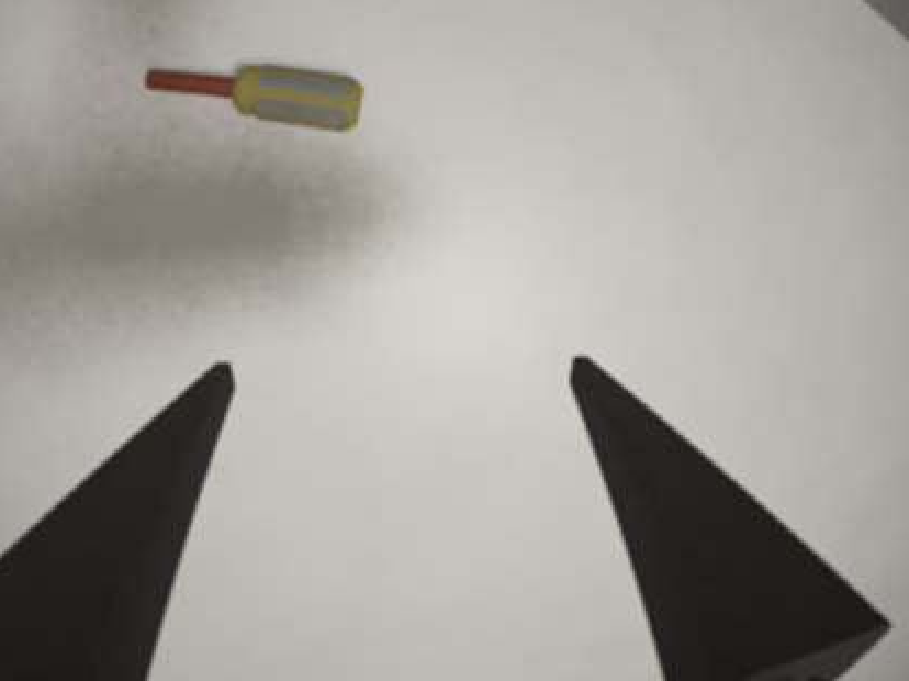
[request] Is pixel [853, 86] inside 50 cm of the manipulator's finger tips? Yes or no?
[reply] yes
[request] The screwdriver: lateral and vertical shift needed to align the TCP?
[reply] Shift 4.7 cm left and 4.2 cm up.
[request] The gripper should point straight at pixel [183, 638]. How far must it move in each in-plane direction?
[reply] It needs 12.2 cm left and 23.6 cm down.
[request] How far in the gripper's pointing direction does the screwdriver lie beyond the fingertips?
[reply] That'd be 11.7 cm.
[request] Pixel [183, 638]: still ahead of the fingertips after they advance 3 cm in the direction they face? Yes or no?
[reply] yes
